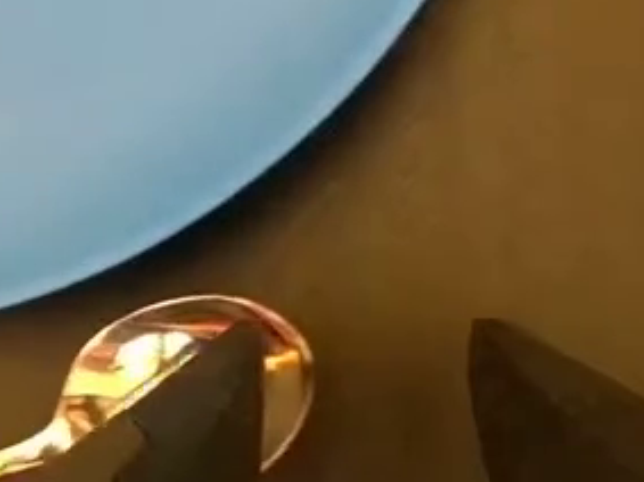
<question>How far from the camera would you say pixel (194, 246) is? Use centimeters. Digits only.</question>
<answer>13.8</answer>
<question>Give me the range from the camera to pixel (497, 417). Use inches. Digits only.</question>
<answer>3.7</answer>
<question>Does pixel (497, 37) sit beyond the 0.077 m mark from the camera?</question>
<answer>yep</answer>
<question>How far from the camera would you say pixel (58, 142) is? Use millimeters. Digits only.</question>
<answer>135</answer>
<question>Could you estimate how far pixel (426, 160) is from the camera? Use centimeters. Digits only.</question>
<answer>13.6</answer>
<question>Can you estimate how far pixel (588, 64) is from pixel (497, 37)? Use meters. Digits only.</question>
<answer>0.017</answer>
